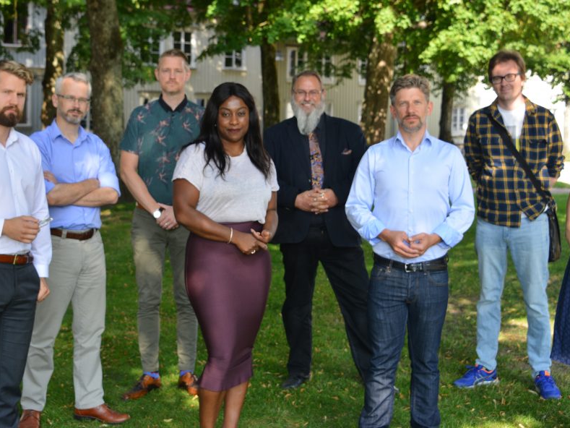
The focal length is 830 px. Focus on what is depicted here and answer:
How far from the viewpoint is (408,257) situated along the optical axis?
4949 millimetres

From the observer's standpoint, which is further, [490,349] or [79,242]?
[490,349]

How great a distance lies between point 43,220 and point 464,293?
6.86 metres

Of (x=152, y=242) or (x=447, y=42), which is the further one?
(x=447, y=42)

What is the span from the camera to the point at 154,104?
6.29 meters

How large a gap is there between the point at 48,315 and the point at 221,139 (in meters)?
1.68

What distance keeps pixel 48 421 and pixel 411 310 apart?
2.63 m

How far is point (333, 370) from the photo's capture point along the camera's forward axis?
23.4 feet

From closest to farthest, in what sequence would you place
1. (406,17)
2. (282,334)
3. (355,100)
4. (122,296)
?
(282,334)
(122,296)
(406,17)
(355,100)

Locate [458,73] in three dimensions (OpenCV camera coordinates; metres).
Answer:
(4.28, -3.47, 20.41)

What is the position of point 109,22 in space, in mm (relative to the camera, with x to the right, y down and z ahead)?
(-3259, -3548, 15475)

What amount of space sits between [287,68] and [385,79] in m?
24.6

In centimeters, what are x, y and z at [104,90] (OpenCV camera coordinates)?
(-349, -240, 1611)

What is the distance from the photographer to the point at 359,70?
122ft

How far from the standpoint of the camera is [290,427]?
582 cm

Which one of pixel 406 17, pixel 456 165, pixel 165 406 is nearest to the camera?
pixel 456 165

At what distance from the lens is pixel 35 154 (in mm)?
4933

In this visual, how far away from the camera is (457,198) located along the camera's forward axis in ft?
16.8

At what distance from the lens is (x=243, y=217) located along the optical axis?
506 cm

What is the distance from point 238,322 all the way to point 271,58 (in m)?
20.7

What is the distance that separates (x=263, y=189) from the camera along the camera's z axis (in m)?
5.19

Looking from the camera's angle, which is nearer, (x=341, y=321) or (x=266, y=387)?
(x=266, y=387)

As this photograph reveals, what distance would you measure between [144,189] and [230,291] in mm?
1456
